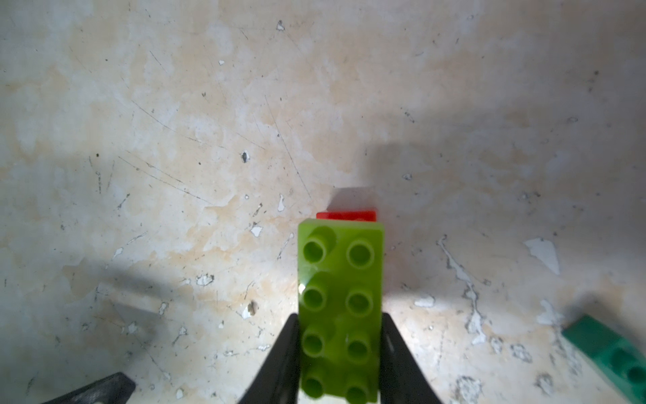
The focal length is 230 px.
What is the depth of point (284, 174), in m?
0.138
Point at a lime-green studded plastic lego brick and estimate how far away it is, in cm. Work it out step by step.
Pixel: (339, 246)
Opposite edges: (298, 310), (380, 313)
Size in pixels = sqrt((380 - 298)^2 + (313 - 310)^2) = 82 px
True size: about 2.8 cm
Depth = focal length * true size / size in pixels = 230 * 2.8 / 82 = 7.9 cm
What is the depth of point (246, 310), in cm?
14.6
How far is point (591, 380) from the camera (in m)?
0.108
